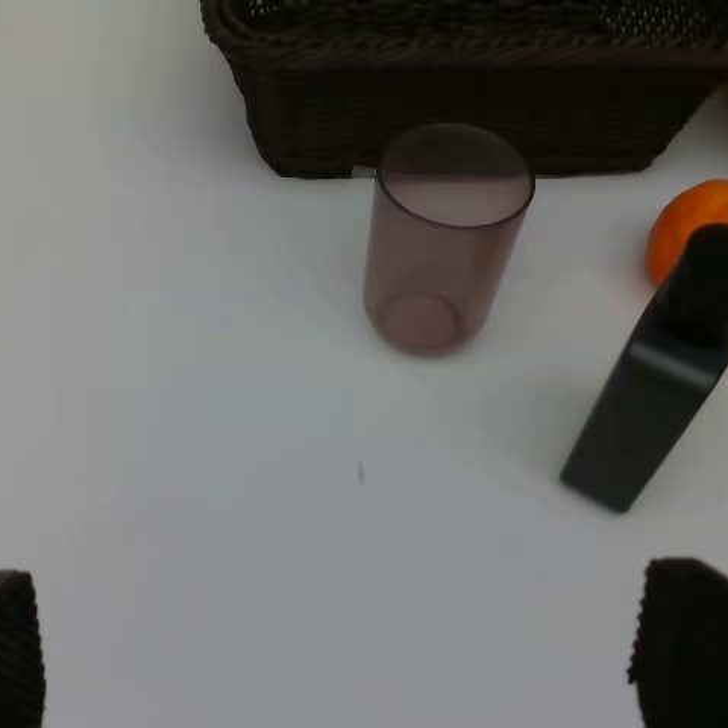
> If the bottle at (684, 342) were pushed to the right in the image, would it end up nearer the photo's centre?
no
> From the wrist camera's view, on which side of the gripper, right or left, could another object sit while sharing the bottle at (684, 342)'s side?
right
> If the picture loses rows of pixels from its bottom, does the cup outlast the bottle at (684, 342)?
yes
> Judging by the camera image, is 'the gripper is not to the left of the cup' false or true?
false
